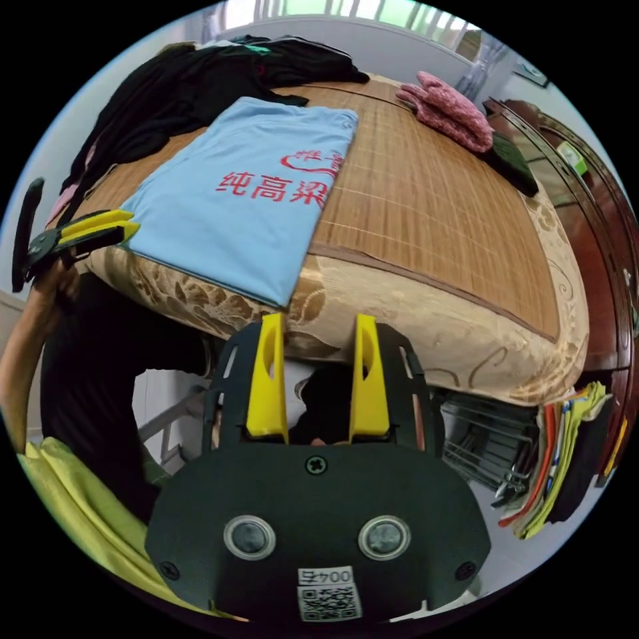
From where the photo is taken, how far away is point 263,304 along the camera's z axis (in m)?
0.25

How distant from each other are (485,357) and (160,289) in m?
0.64

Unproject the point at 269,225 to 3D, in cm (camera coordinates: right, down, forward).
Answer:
(-7.1, -13.6, 22.9)

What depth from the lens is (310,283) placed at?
0.24 m

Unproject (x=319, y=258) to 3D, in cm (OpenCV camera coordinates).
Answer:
(-0.2, -8.9, 24.3)

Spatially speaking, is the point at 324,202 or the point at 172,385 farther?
the point at 172,385

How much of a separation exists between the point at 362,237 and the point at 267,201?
0.15 metres

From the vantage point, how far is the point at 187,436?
791 millimetres

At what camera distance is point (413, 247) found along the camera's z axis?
0.26 meters

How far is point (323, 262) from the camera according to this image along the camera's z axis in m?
0.24

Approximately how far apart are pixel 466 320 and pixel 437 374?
5.71 inches

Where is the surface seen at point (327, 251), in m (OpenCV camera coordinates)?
(0.010, -0.099, 0.244)

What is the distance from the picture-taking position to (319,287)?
24.2 cm

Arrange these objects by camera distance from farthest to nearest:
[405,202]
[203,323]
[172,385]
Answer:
[172,385] → [203,323] → [405,202]

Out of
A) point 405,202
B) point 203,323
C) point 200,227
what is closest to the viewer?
point 200,227

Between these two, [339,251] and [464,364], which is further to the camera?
[464,364]

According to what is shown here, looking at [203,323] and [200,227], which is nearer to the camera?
[200,227]

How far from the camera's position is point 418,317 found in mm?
248

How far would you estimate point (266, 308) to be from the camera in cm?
25.6

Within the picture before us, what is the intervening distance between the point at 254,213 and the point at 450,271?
0.32 metres

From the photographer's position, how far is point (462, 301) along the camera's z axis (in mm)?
251

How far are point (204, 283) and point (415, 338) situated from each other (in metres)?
0.33

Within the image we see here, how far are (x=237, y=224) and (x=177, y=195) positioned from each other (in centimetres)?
15.5
